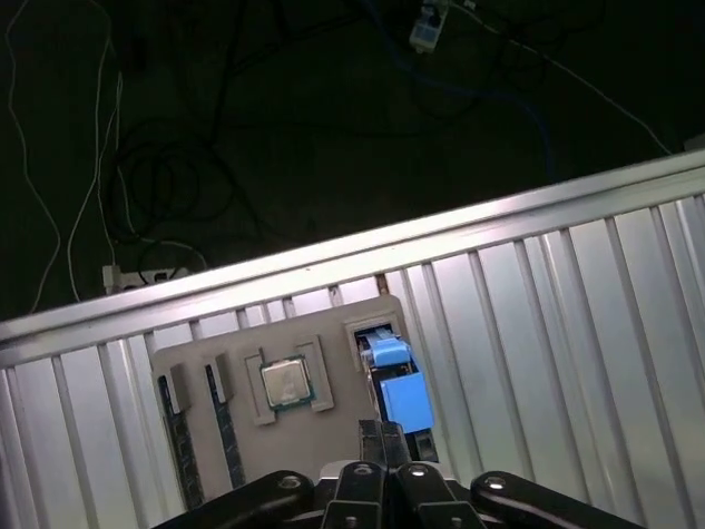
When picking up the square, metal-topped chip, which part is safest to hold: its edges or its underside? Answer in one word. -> Edges
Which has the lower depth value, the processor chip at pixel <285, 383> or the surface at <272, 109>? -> processor chip at pixel <285, 383>
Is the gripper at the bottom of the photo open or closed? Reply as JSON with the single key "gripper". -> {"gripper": "closed"}
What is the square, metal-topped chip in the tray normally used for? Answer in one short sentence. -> It carries out a computer's instructions.
